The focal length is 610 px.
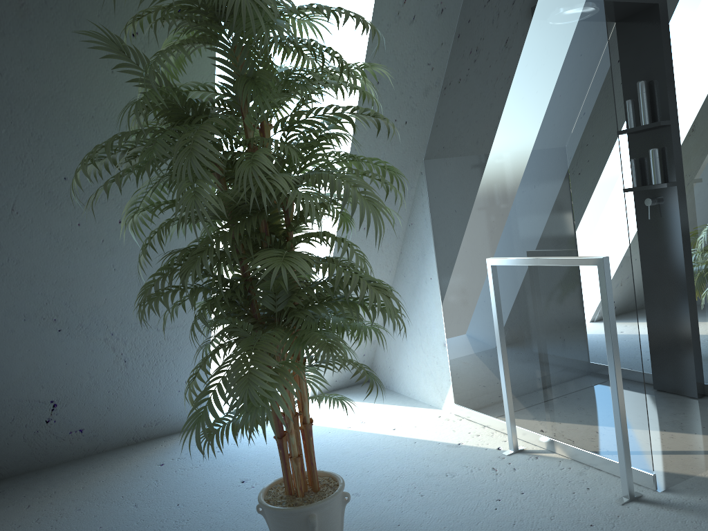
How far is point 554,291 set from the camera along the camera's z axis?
8.16ft

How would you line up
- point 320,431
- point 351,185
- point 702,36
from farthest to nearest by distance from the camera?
1. point 320,431
2. point 702,36
3. point 351,185

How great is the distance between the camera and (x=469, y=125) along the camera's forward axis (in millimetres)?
2807

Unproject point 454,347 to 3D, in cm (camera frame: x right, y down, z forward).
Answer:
(52, 43, 320)

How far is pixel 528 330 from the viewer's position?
8.74 ft

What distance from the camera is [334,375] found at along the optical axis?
3993mm

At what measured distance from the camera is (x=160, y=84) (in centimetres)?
181

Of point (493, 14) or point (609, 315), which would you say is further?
point (493, 14)

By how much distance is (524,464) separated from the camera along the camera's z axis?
256cm

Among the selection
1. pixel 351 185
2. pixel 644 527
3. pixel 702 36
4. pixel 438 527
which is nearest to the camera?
pixel 351 185

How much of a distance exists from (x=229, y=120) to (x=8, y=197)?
47.5 inches

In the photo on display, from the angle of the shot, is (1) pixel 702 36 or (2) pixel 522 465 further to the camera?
(1) pixel 702 36

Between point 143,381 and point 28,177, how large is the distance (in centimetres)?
133

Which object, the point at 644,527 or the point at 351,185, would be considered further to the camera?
the point at 644,527

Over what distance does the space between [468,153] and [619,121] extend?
1.01 m

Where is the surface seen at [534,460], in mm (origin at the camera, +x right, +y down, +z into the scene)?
(761, 820, 2582)

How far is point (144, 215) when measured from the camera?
2.04 m

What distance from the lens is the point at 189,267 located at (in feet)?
5.61

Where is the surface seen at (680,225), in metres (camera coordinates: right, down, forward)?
(1.59, -0.20, 2.98)

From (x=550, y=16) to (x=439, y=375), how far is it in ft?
6.21

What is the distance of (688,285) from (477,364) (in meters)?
1.10

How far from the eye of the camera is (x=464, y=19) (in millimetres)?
2727

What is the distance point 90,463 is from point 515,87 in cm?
286
